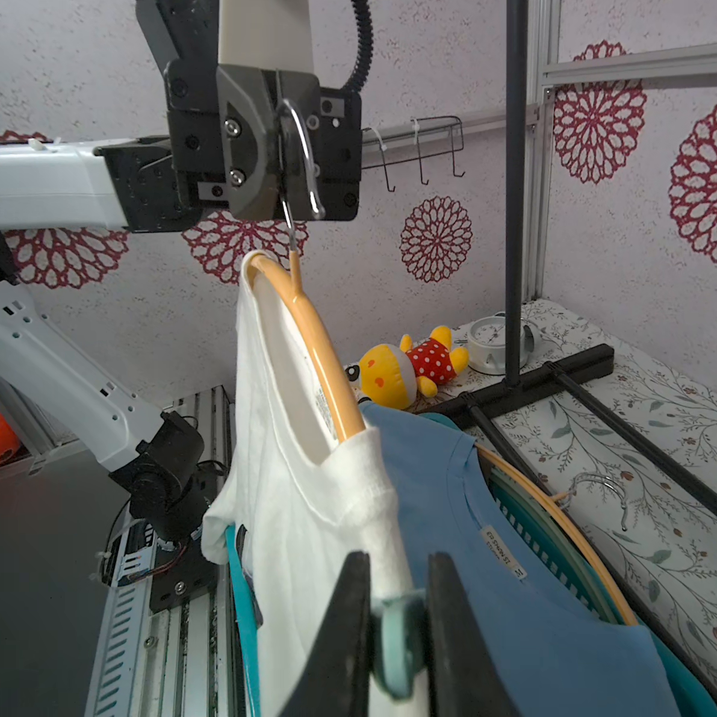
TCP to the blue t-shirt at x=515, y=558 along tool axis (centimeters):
15.8
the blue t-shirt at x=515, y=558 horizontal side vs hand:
right
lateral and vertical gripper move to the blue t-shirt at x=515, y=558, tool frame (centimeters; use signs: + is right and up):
(9.1, -19.7)
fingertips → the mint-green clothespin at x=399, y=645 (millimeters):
21
